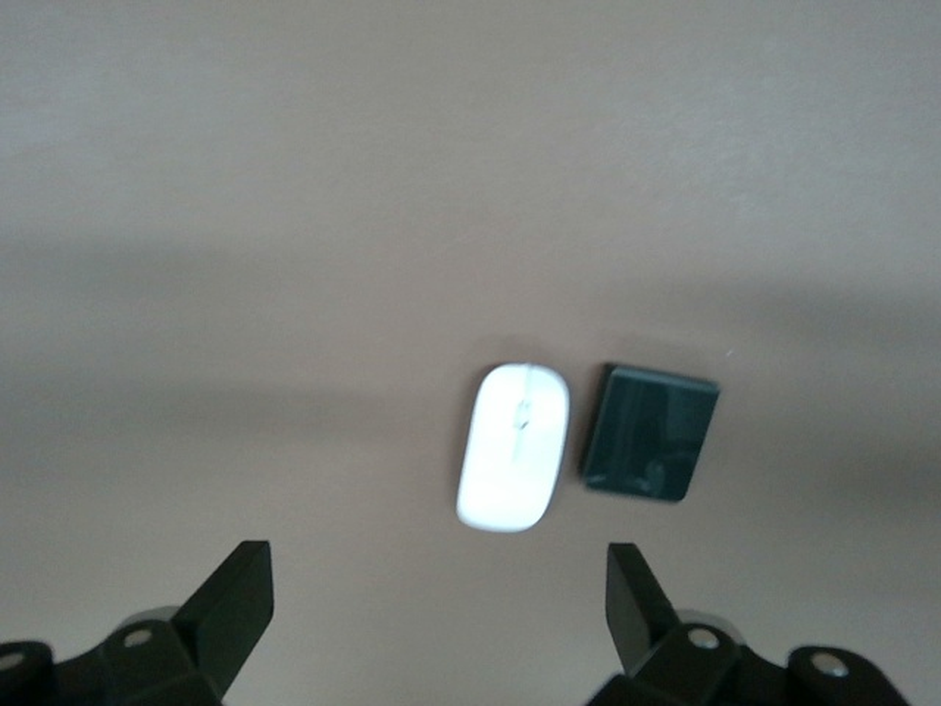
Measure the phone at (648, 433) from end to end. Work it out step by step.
Real size ≈ 8.3 cm
Opposite edges: (632, 497), (664, 373)
Apparent size = √((664 − 632)² + (497 − 373)²) = 128 px
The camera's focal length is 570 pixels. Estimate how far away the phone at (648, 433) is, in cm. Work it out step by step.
Distance from the camera = focal length × real size / apparent size = 570 × 8.3 / 128 = 37.0 cm
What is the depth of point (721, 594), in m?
0.410
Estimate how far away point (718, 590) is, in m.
0.409
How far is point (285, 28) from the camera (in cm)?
30.1
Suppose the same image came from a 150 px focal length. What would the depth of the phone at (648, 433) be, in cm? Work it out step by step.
Distance from the camera = focal length × real size / apparent size = 150 × 8.3 / 128 = 9.7 cm
